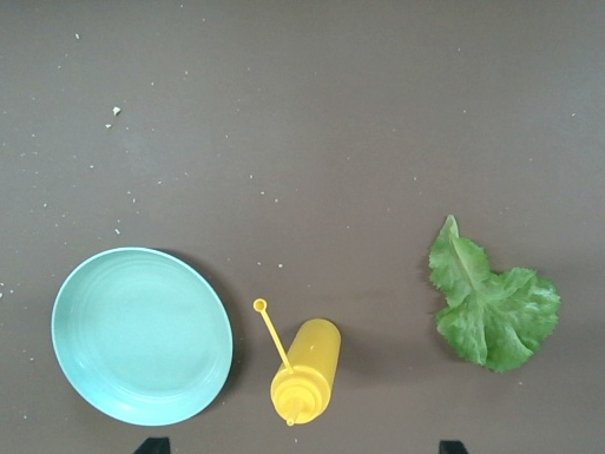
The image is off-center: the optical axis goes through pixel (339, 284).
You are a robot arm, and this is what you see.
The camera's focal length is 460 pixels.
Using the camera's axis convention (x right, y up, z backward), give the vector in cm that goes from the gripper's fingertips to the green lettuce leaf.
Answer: (17.3, 2.5, -30.4)
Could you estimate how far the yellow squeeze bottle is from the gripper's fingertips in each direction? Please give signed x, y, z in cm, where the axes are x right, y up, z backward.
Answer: (-1.6, -1.4, -18.3)
